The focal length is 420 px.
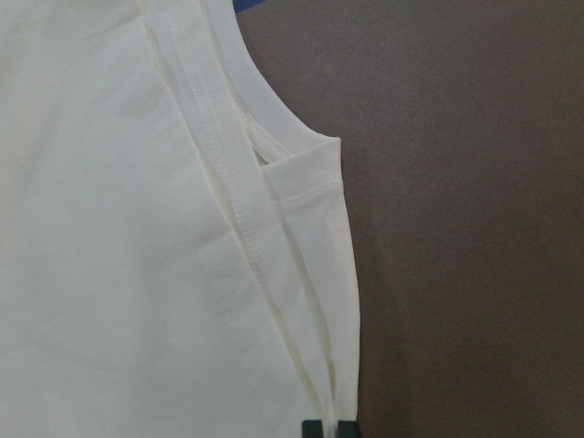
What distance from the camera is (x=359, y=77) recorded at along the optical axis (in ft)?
0.729

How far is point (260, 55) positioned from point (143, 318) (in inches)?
6.12

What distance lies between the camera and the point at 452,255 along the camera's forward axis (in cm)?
18.1

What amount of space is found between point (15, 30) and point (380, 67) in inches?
9.93

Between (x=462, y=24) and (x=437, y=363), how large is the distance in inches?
6.72

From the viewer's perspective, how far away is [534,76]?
0.662ft

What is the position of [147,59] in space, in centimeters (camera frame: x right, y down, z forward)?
(-8.6, -9.3, 24.9)

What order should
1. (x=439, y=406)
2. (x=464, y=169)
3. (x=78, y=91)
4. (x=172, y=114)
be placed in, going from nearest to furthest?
(x=439, y=406), (x=464, y=169), (x=172, y=114), (x=78, y=91)

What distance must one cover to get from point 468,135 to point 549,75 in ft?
0.163

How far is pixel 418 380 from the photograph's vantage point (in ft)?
0.545

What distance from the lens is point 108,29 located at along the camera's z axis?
0.271m

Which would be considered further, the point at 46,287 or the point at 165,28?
the point at 165,28

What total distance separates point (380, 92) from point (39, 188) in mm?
192

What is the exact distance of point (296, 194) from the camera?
7.98 inches

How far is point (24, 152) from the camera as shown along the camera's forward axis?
244mm

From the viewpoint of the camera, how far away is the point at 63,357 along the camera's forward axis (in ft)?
0.650

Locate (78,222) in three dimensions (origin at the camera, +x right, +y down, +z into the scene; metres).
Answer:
(-0.113, 0.002, 0.222)

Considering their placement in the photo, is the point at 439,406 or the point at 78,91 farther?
the point at 78,91

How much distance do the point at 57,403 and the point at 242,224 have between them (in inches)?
4.59

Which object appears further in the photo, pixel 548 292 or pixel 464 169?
pixel 464 169

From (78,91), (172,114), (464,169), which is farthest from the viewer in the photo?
(78,91)

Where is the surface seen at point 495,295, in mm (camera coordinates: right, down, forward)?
(82, 32, 171)

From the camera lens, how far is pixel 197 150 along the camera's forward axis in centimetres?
22.1
